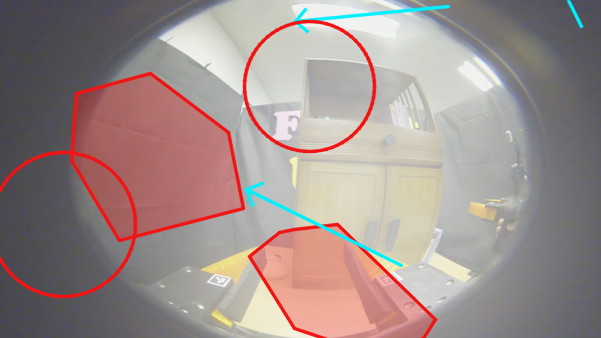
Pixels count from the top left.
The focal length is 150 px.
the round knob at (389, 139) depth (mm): 408
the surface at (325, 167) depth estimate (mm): 427
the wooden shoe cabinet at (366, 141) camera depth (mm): 434
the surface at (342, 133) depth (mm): 439
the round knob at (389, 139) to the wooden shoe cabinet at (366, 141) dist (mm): 76
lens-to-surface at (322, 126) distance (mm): 442
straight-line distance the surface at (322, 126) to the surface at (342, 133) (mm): 65
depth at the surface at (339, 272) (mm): 407
